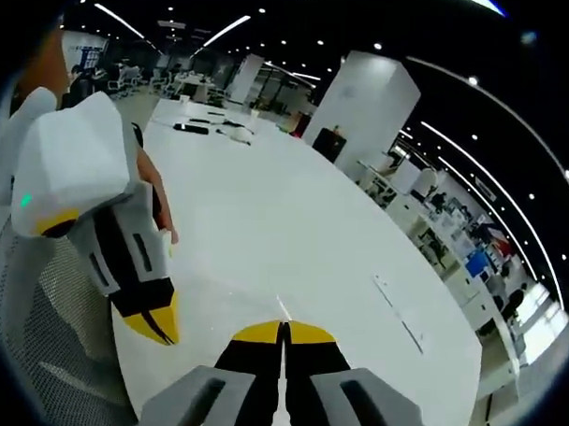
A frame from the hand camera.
the spot at (x=193, y=251) observed depth (cm):
31
Euclidean the spot at (x=220, y=194)–the spot at (x=328, y=126) (cm):
270
camera-to-spot at (x=367, y=152) distance (cm):
268
